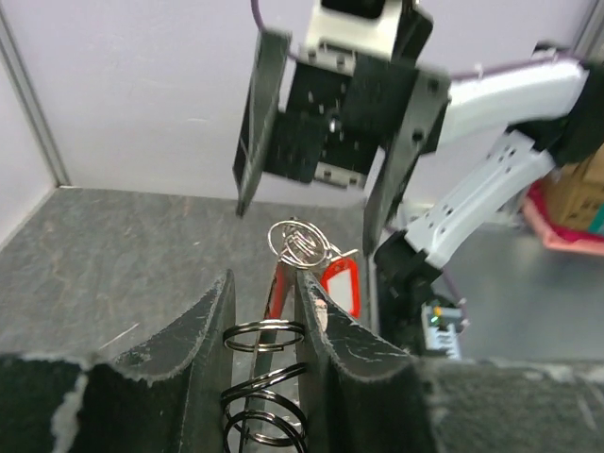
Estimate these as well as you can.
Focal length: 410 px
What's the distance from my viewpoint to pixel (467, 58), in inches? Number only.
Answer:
28.4
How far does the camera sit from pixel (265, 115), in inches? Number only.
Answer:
9.9
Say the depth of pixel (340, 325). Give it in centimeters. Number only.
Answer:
9.4
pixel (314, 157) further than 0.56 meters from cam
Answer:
no
